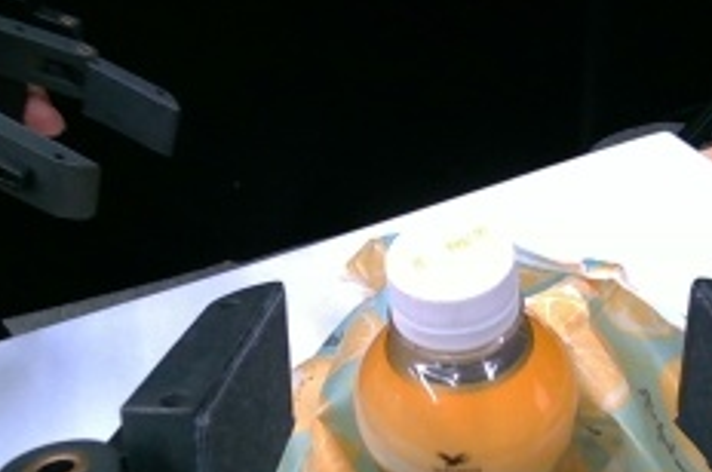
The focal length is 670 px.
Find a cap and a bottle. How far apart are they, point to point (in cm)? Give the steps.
Cap: pixel (449, 265), depth ~ 14.7 cm
Bottle: pixel (464, 393), depth ~ 15.2 cm
Offset in the image plane ~ 2.9 cm
Depth offset = 15.2 - 14.7 = 0.5 cm
Straight-line distance = sqrt(offset in the image plane**2 + depth offset**2) = sqrt(2.9**2 + 0.5**2) = 2.9 cm
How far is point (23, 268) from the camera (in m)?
1.160
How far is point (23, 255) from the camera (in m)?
1.145
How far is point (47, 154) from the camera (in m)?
0.212
